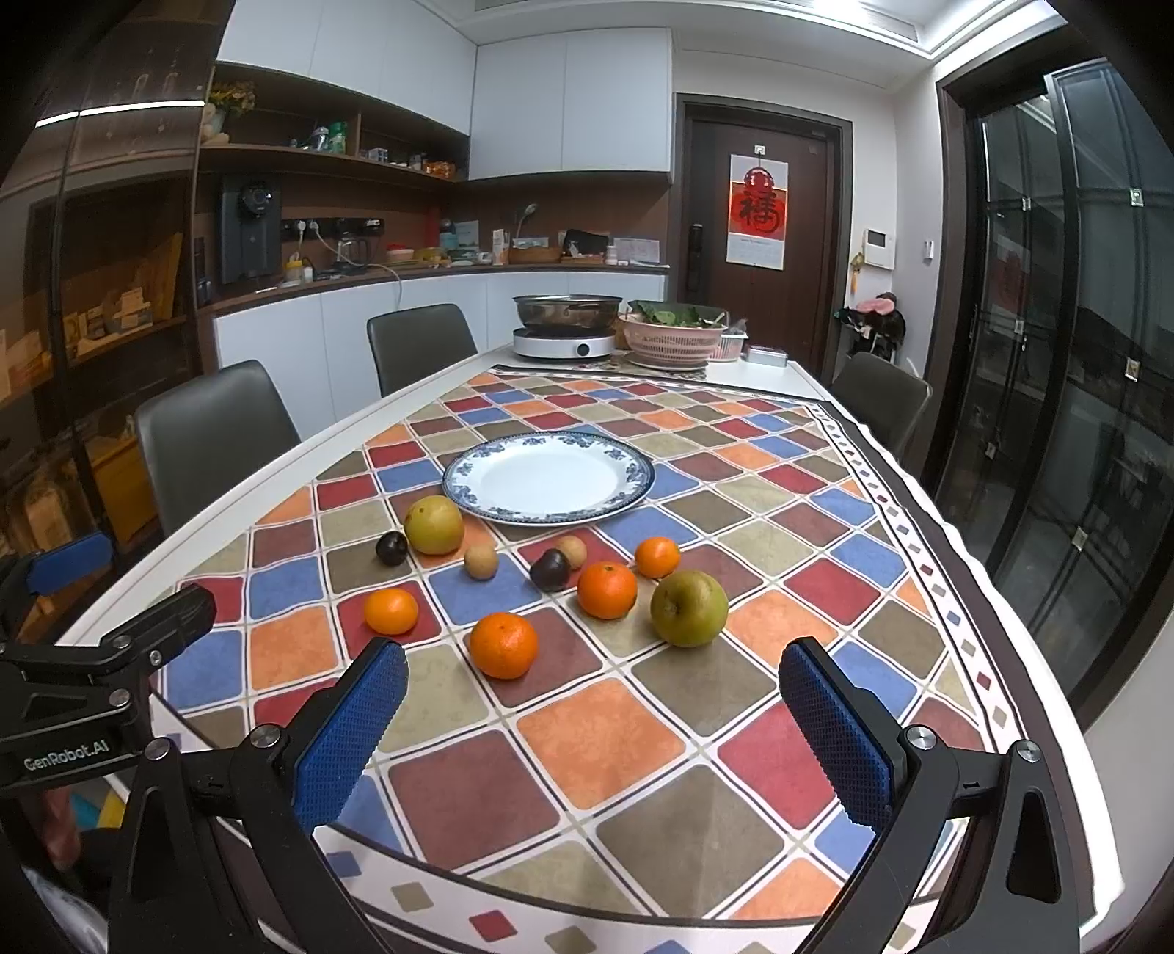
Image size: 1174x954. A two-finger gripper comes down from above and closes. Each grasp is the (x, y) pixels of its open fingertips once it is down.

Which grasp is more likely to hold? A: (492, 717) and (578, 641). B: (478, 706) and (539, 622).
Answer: B

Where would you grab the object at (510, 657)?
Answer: [[454, 665], [555, 652]]

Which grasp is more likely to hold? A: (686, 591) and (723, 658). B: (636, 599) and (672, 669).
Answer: A

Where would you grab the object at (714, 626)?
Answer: [[636, 601], [736, 646]]

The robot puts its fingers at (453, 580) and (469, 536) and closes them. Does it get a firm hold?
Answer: No

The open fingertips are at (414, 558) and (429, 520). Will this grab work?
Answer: Yes

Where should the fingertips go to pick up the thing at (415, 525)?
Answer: [[371, 558], [470, 531]]

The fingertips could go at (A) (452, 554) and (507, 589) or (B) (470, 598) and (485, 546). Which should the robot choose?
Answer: B

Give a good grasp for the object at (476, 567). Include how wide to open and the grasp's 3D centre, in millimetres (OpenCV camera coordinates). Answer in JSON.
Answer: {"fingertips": [[459, 577], [503, 561]], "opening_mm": 37, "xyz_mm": [-83, 47, 327]}

